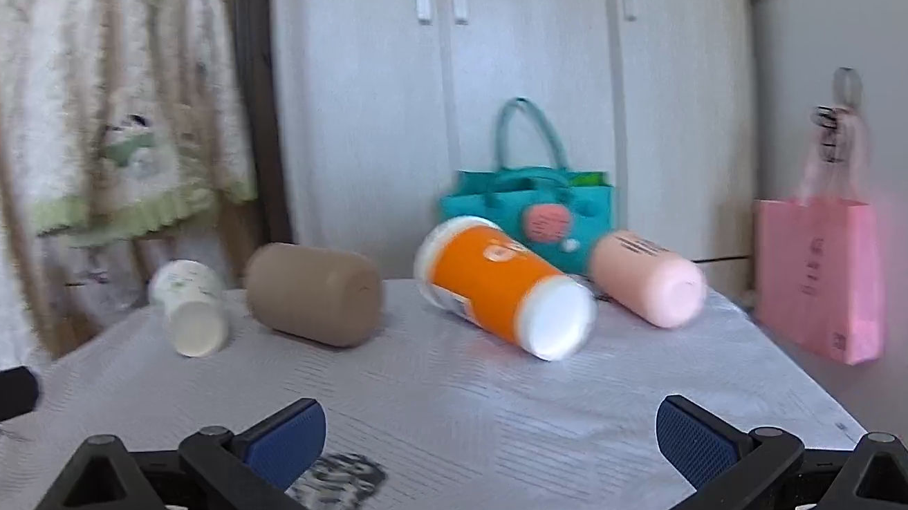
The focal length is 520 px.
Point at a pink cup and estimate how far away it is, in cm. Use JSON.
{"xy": [649, 285], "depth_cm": 38.3}
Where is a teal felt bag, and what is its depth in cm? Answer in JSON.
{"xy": [532, 205], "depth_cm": 85.1}
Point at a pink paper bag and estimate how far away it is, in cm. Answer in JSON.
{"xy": [819, 274], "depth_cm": 77.1}
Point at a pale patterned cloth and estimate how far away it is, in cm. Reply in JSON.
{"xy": [483, 399], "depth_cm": 31.6}
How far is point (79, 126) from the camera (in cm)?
54.2
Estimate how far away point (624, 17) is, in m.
0.956
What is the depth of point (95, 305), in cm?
116.8
